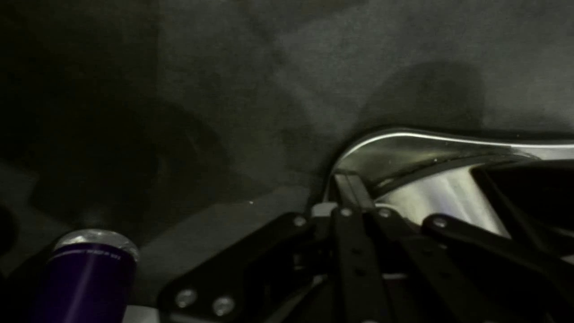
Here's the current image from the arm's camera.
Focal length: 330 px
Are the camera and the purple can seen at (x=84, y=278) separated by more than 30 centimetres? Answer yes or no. no
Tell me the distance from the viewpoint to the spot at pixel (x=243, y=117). It's about 15 centimetres away.
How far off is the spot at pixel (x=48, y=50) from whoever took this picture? Depth: 13 centimetres.
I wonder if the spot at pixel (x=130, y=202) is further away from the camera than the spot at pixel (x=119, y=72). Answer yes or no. yes
